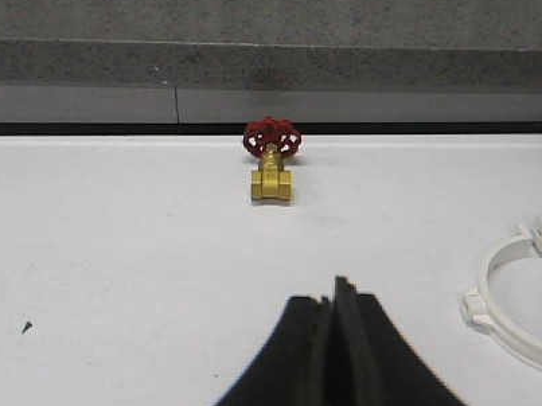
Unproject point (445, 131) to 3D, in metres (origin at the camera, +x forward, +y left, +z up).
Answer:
(0.652, -0.176, 0.073)

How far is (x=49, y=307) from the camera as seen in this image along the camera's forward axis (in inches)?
18.58

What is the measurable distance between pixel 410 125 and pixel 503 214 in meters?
0.147

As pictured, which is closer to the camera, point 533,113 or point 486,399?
point 486,399

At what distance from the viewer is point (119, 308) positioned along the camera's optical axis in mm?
471

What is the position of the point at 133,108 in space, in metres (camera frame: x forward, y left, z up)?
(0.632, 0.128, 0.089)

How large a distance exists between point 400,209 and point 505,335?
15.5cm

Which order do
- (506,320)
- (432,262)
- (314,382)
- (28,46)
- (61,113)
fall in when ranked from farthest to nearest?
(61,113) > (28,46) > (432,262) > (506,320) > (314,382)

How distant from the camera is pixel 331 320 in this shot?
11.7 centimetres

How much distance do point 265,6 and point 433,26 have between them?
16.5 centimetres

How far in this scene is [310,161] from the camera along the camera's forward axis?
0.609 m

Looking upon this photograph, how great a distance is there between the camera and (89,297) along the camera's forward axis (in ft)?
1.570

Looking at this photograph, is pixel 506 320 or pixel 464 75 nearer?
pixel 506 320

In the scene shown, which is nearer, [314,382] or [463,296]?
[314,382]

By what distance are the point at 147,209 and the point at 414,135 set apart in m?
0.269

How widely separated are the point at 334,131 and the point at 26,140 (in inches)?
11.31

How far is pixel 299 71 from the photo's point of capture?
59.7cm

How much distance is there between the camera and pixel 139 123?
2.116ft

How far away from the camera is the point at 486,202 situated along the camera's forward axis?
1.845 feet

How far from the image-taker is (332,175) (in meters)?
0.593

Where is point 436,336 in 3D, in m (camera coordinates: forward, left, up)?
(0.449, -0.114, -0.092)

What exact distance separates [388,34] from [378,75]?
0.040 m

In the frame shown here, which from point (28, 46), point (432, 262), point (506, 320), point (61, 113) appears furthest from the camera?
point (61, 113)
